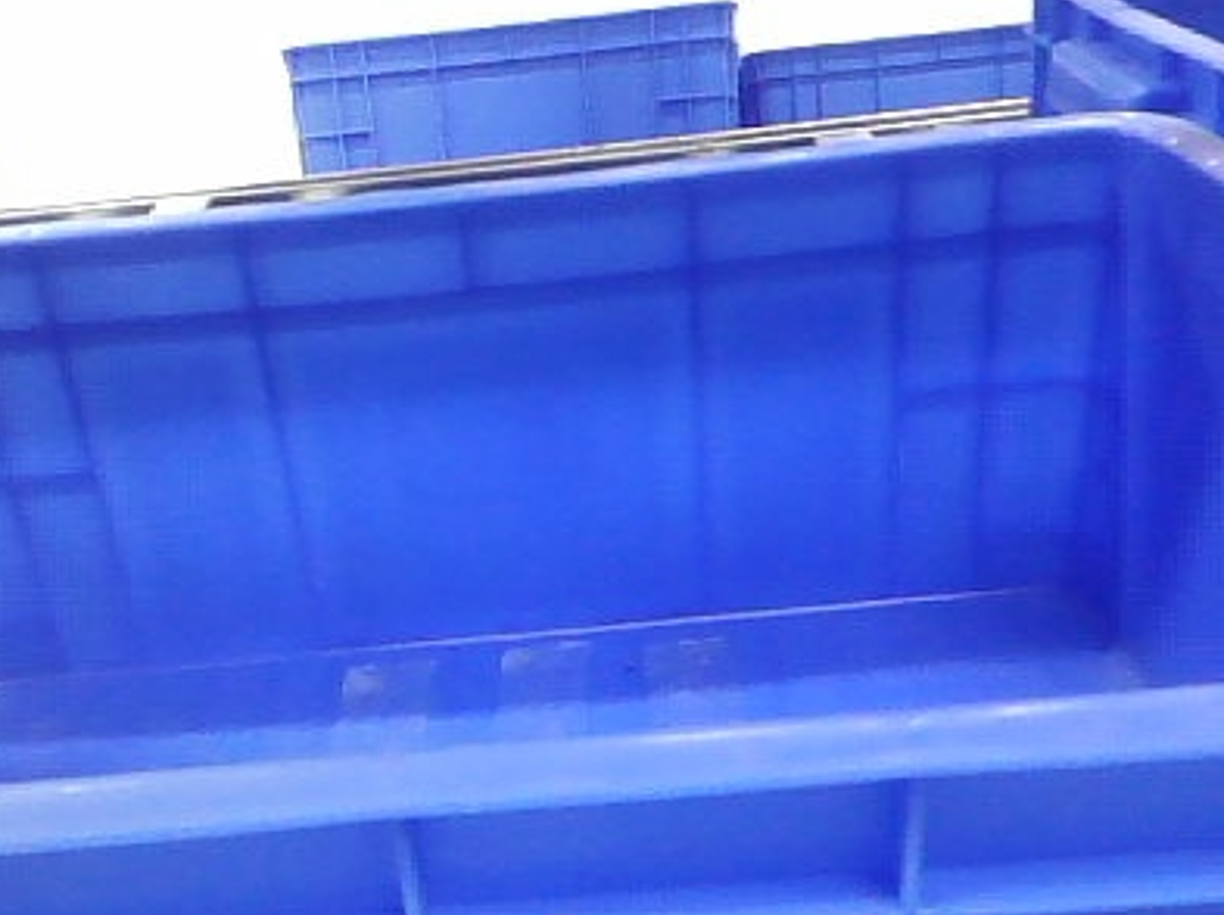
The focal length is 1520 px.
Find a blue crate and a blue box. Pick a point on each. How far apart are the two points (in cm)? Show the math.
Blue crate: at (649, 73), depth ≈ 135.3 cm
Blue box: at (914, 73), depth ≈ 161.2 cm
Difference in the image plane ≈ 31.1 cm
Depth difference = 161.2 - 135.3 = 25.9 cm
Distance = √(difference in the image plane² + depth difference²) = √(31.1² + 25.9²) = 40.5 cm
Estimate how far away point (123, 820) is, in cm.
19.9
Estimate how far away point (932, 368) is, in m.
0.48
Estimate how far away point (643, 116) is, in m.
1.37
